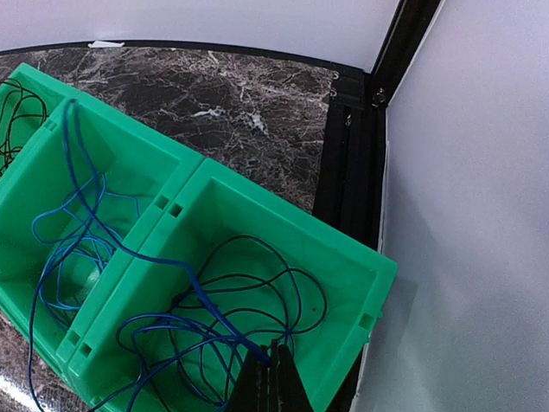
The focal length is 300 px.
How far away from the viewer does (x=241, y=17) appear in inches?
11.57

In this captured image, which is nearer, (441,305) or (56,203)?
(441,305)

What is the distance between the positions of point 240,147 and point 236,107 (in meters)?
0.046

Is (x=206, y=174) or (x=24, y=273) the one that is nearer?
(x=206, y=174)

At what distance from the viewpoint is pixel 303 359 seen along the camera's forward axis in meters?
0.186

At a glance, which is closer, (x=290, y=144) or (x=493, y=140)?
(x=493, y=140)

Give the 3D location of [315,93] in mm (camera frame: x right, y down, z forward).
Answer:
(42, -113, 283)

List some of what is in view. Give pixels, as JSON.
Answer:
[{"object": "blue cable", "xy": [212, 311]}]

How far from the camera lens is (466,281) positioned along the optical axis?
13.1 cm

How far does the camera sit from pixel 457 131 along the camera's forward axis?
16.8cm

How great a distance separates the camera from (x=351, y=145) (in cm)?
28.9

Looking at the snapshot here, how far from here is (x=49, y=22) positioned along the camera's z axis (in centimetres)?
29.9

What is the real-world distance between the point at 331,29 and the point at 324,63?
0.150 feet

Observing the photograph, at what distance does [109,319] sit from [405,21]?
0.335 m

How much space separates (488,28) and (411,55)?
0.143 meters

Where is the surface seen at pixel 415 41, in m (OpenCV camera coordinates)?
(0.143, -0.164, 0.244)

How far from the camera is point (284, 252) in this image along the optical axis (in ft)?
0.647

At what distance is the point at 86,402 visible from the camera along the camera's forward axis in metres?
0.132
